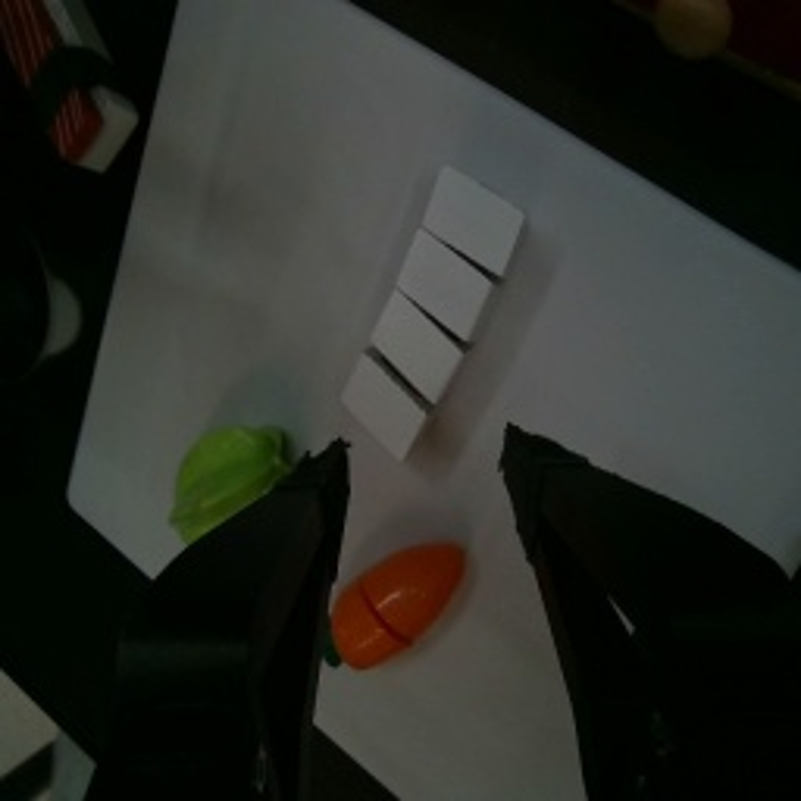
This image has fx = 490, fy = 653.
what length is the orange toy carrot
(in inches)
2.9 inches
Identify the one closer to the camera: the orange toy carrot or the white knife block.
the white knife block
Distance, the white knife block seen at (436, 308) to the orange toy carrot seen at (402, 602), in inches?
4.2 inches
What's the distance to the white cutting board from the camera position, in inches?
8.5 inches
